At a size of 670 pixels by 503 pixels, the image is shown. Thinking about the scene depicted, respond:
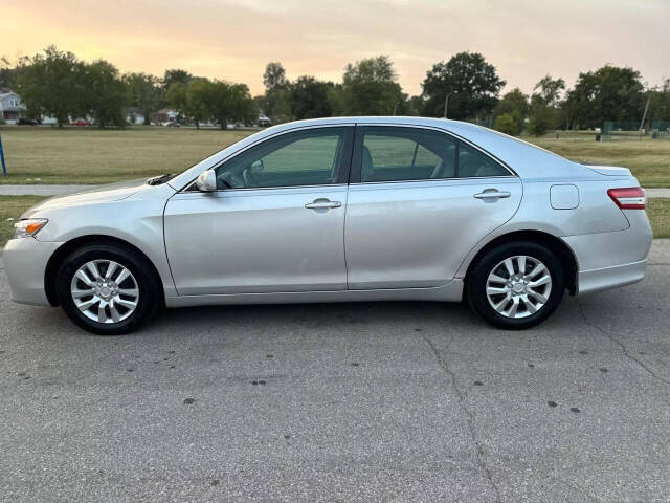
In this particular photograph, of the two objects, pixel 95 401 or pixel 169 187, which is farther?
pixel 169 187

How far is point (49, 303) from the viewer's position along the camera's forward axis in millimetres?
4074

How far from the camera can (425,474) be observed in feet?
8.13

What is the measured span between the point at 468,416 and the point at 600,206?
2.09 meters

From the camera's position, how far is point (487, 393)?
321cm

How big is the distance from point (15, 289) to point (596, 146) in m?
40.8

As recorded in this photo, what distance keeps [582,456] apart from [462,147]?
92.8 inches

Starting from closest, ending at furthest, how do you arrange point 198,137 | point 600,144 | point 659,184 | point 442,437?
point 442,437 < point 659,184 < point 600,144 < point 198,137

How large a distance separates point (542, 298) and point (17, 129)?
91.2 m

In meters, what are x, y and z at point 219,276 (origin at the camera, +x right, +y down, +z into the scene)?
(-0.88, 0.19, 3.99)

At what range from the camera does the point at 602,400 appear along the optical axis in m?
3.12

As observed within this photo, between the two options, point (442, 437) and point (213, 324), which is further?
point (213, 324)

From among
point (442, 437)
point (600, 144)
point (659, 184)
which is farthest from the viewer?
point (600, 144)

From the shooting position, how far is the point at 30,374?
11.5 ft

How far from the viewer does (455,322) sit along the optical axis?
439cm

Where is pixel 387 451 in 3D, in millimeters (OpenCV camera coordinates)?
(266, 1004, 2652)

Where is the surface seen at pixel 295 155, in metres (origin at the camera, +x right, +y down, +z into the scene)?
(-0.31, -0.76, 4.20)

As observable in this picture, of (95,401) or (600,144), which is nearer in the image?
(95,401)

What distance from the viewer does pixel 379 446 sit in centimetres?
269

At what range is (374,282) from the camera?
406cm

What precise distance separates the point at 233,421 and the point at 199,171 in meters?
1.95

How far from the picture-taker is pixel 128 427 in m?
2.88

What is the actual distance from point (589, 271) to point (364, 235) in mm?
1785
